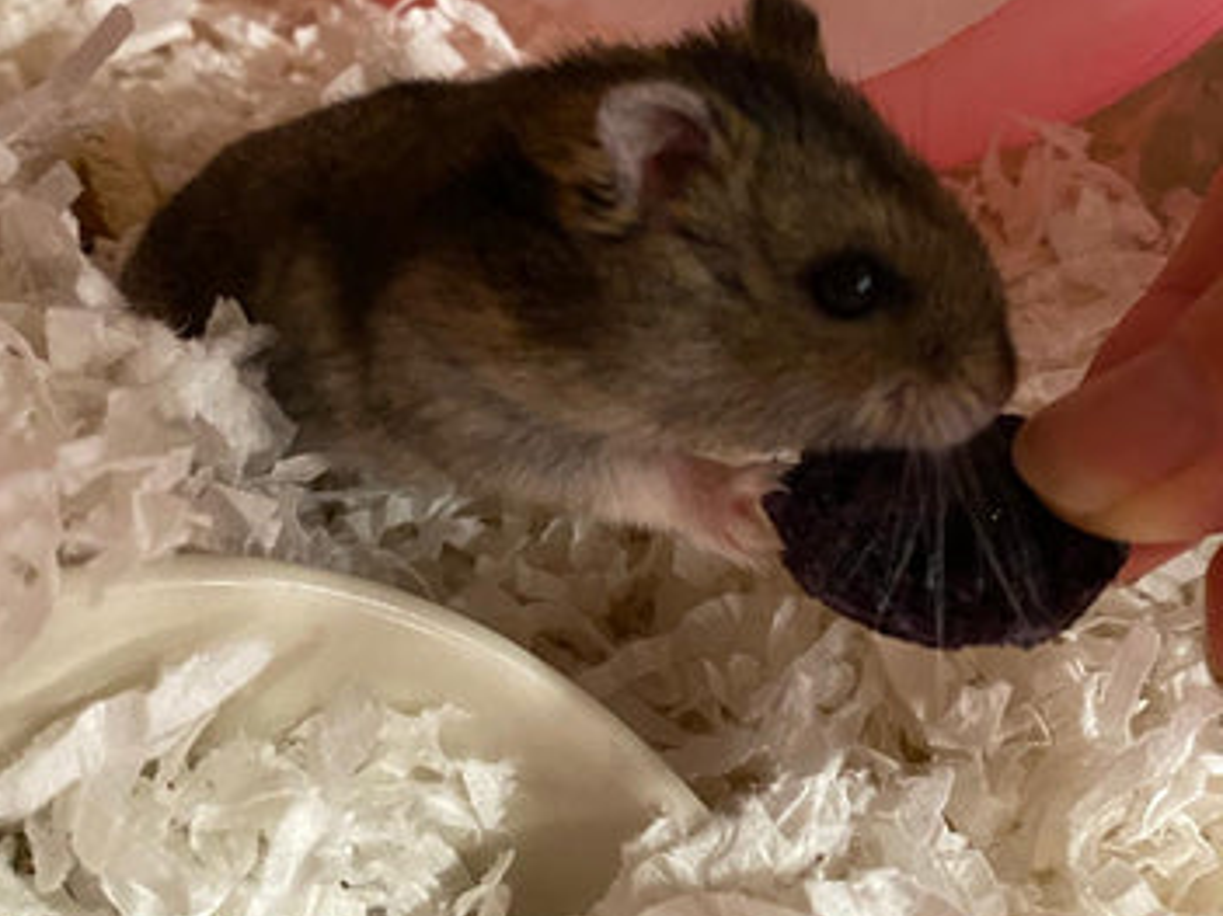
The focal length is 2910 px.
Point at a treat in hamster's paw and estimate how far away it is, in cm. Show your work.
Pixel: (939, 545)
Edges: (764, 503), (1109, 579)
Size in the image = sqrt((1109 - 764)^2 + (579 - 503)^2) = 353 px
Actual size: about 3.0 cm
Depth = focal length * actual size / size in the image = 2910 * 3.0 / 353 = 24.7 cm
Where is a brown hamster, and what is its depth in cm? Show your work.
Pixel: (597, 276)
Edges: (130, 262), (1001, 290)
Size in the image = sqrt((1001 - 130)^2 + (290 - 262)^2) = 871 px
Actual size: about 7.7 cm
Depth = focal length * actual size / size in the image = 2910 * 7.7 / 871 = 25.7 cm
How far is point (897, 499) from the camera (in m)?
0.253
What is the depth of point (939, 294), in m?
0.247
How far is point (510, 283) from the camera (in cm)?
25.9
